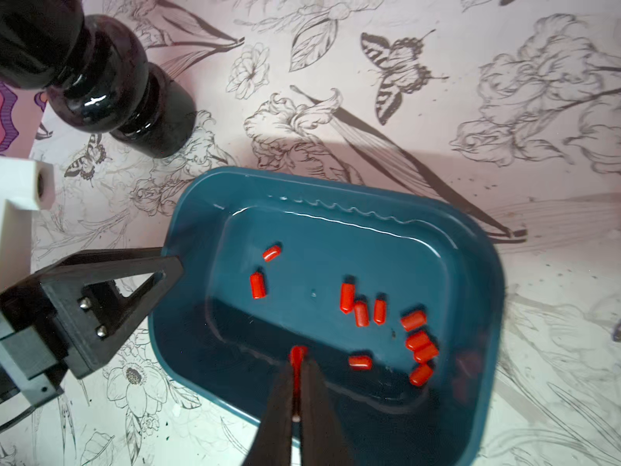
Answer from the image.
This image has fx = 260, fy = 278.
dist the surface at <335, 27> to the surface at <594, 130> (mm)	240
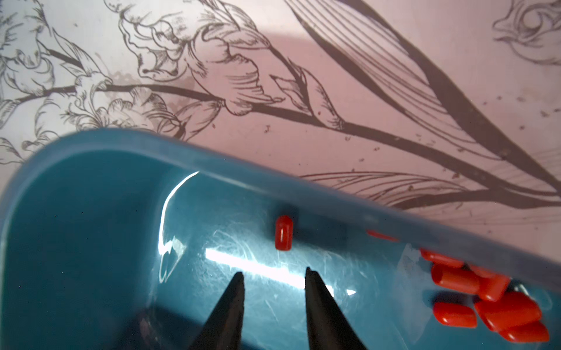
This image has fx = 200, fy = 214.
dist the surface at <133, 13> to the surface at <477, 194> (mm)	210
